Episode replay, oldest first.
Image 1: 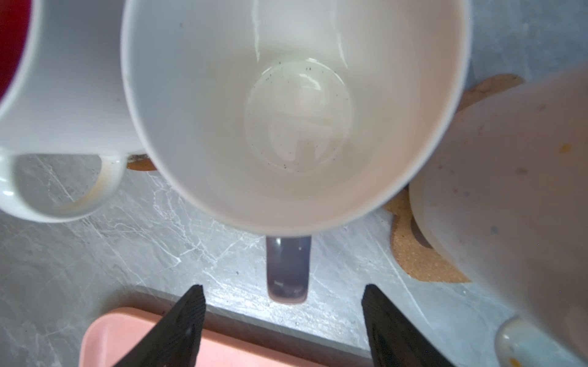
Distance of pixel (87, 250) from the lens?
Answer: 6.6 in
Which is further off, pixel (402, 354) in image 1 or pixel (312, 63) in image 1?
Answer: Pixel (312, 63) in image 1
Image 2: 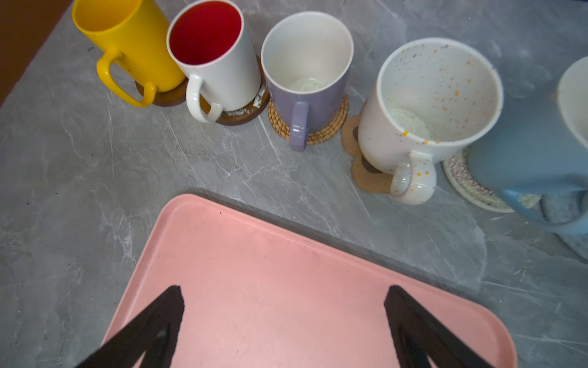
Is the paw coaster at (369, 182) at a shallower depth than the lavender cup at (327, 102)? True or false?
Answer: False
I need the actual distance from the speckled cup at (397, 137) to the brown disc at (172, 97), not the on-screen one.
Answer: 11.8 in
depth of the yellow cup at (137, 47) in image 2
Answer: 9.0 in
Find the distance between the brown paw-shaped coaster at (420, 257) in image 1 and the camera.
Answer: 5.2 in
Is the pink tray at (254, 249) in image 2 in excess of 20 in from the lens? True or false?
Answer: False
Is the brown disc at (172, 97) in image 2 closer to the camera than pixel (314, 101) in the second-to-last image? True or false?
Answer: False
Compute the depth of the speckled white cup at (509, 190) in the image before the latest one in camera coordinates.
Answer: 2.2 in
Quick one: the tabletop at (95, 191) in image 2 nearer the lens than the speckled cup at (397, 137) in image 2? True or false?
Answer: False
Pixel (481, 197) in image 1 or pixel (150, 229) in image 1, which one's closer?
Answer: Pixel (481, 197) in image 1
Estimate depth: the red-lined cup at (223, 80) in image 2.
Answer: 8.8 in
